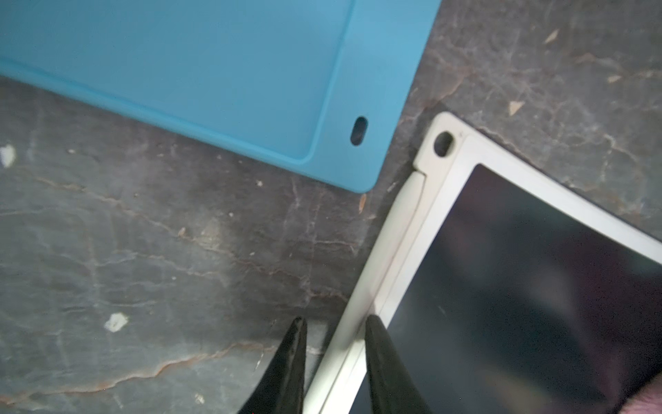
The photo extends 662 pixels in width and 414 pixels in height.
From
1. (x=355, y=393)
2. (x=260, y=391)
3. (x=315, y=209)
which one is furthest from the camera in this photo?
(x=355, y=393)

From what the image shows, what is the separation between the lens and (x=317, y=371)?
10.0 centimetres

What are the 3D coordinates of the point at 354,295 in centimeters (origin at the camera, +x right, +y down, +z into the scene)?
(0.8, 3.4, 9.2)

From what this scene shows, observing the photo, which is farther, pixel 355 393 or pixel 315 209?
pixel 355 393

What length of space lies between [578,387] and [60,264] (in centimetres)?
23.3

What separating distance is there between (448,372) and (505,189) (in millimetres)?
81

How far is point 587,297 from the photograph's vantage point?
10.5 centimetres

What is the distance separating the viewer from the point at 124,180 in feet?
0.24

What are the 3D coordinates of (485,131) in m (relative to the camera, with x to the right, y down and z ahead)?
(0.054, -0.023, 0.081)

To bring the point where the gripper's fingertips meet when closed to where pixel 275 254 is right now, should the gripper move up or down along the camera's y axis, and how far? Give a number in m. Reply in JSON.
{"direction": "up", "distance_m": 0.033}

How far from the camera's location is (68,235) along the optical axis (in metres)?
0.07

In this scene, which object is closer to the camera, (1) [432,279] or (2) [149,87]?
(2) [149,87]

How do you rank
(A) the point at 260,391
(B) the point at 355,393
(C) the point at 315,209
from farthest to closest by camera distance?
(B) the point at 355,393 > (C) the point at 315,209 > (A) the point at 260,391

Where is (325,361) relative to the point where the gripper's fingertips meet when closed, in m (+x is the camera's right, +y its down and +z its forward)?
(-0.003, 0.013, 0.003)

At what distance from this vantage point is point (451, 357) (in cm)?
10.4

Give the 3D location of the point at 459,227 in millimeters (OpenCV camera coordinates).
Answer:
(48, 9, 88)

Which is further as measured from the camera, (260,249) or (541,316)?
(541,316)

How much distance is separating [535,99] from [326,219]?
0.273 feet

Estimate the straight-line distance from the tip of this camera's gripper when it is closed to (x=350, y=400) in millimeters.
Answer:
34

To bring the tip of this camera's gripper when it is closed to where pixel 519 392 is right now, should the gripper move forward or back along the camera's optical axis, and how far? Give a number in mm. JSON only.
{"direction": "forward", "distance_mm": 20}

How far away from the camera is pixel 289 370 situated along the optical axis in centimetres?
6.9

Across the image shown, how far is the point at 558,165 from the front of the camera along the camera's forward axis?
0.09 metres

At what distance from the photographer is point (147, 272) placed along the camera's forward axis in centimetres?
8.0

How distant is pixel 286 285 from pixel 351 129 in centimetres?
5.8

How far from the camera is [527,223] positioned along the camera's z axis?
0.298 feet

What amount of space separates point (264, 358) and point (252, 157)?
0.252ft

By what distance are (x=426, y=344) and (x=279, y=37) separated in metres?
0.12
